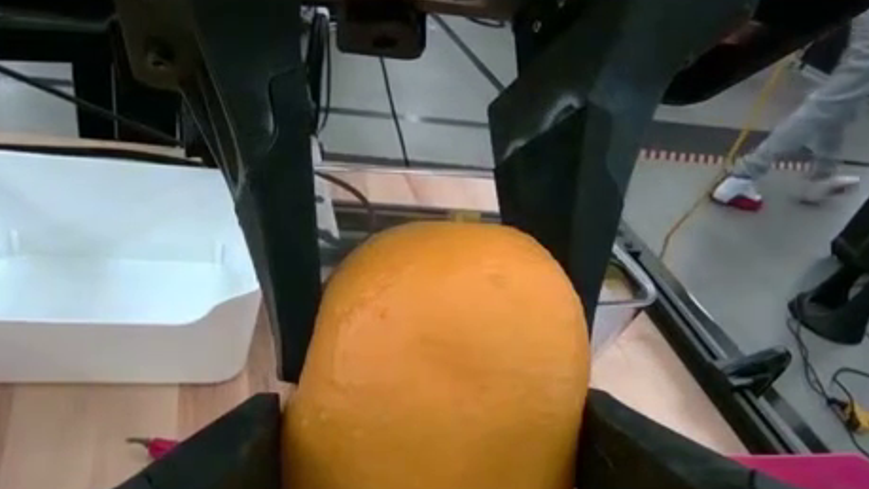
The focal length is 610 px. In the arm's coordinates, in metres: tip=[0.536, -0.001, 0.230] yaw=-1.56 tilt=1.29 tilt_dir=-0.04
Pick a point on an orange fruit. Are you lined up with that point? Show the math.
Orange fruit: pixel (432, 416)
Where the gripper would land if lowered vertically: (428, 421)
Error right in the image ≈ -0.003 m
Error up in the image ≈ -0.012 m
Image right, in the arm's axes = (cos(yaw), sin(yaw)) = (cos(-1.56), sin(-1.56)) = (0.011, -1.000)
Image up, in the arm's axes = (-sin(yaw), cos(yaw)) = (1.000, 0.011)
Move = error right * image right + error up * image up = -0.003 * (0.011, -1.000) + (-0.012) * (1.000, 0.011) = (-0.012, 0.003) m
Goal = tip + move = (0.536, -0.001) + (-0.012, 0.003) = (0.524, 0.002) m
Distance to move = sqrt((-0.012)^2 + 0.003^2) = 0.012 m
Lined up (within 0.02 m)? 0.012 < 0.02, so yes
